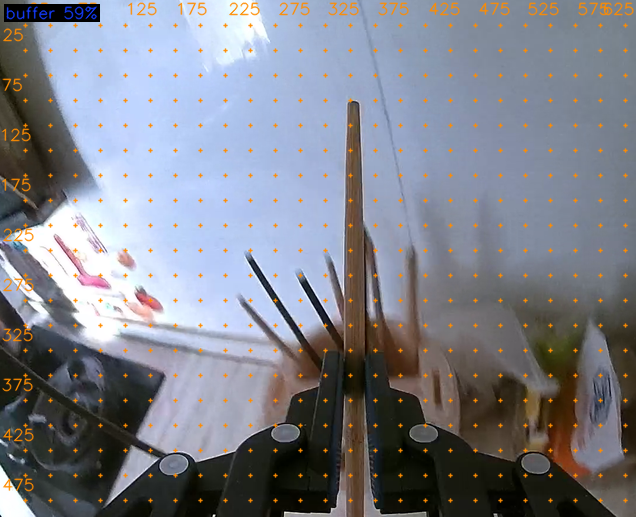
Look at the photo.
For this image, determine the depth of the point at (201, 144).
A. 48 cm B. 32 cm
B
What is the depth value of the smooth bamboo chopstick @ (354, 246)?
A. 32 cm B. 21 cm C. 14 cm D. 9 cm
C
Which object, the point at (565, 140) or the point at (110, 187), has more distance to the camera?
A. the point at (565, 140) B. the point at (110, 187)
B
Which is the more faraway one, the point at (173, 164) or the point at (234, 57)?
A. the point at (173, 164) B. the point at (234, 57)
A
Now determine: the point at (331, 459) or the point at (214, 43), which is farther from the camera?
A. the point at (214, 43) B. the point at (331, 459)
A
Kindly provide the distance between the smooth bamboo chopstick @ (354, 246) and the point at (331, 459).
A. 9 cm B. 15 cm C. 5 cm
A
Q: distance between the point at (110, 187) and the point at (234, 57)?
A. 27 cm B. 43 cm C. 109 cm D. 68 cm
A
